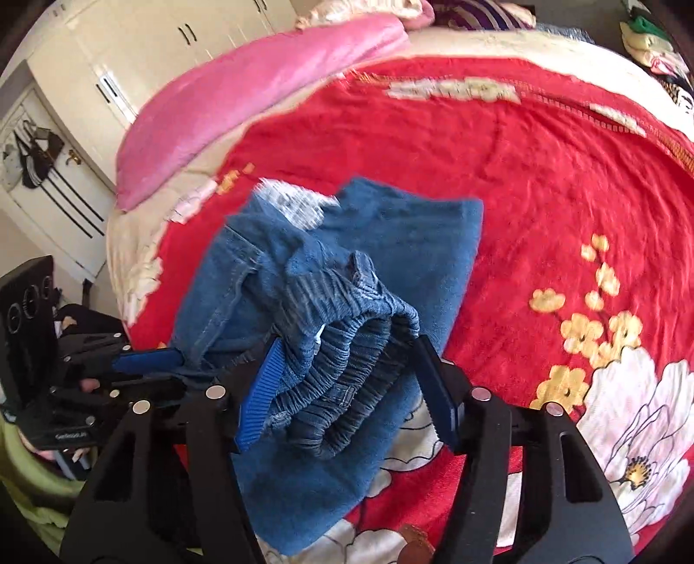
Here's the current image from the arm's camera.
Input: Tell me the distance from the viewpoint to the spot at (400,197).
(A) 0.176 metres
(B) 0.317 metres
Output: A
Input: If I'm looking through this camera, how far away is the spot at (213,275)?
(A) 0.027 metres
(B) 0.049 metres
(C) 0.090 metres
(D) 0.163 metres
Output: D
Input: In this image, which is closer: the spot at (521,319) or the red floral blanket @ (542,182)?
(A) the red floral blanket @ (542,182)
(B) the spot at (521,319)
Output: B
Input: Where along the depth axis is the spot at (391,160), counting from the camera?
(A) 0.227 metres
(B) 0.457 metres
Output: A
